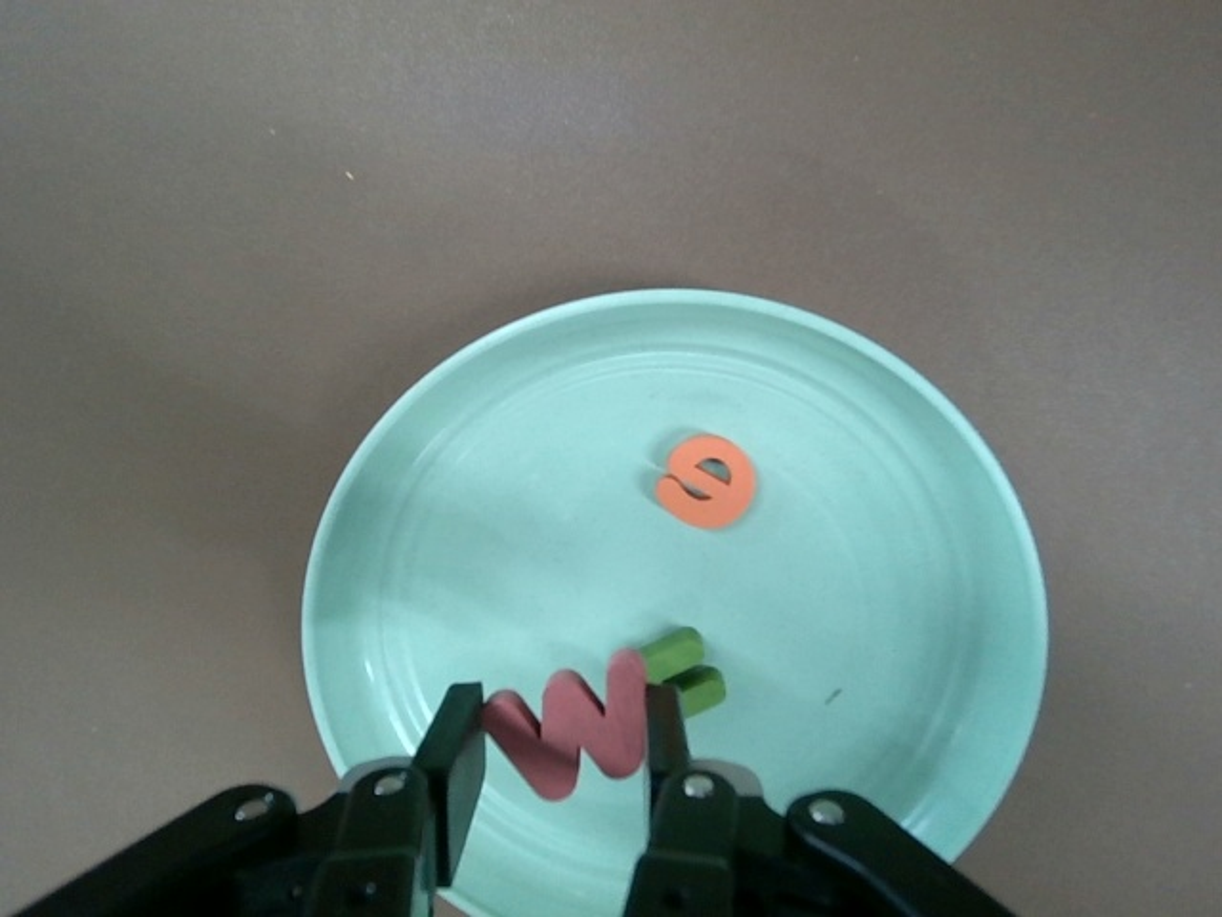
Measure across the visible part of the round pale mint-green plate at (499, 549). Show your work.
Actual span: about 18.7 cm
Opposite edges: (329, 503), (1043, 604)
Apparent span = sqrt((1043 - 329)^2 + (604 - 503)^2) = 721 px
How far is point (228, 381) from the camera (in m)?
0.22
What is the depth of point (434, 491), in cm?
20.8
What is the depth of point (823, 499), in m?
0.21
